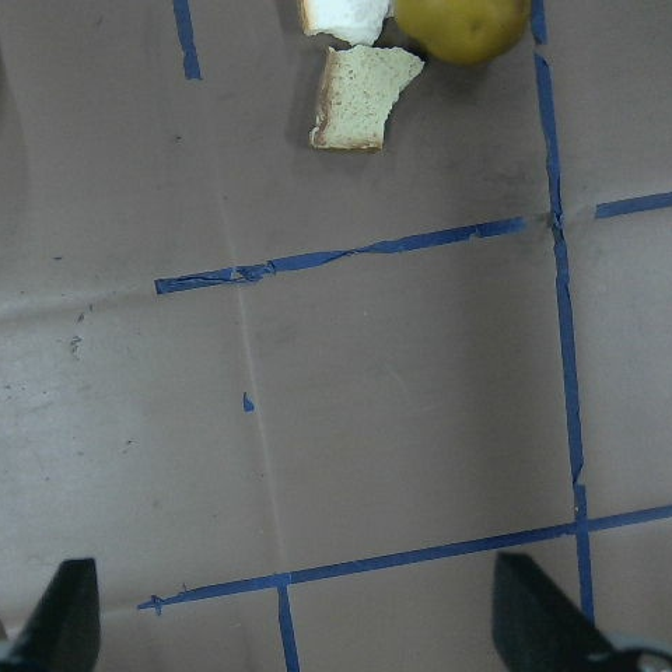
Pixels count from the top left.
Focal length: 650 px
Distance from the fingertips to the yellow lemon-like fruit: 36.1cm.
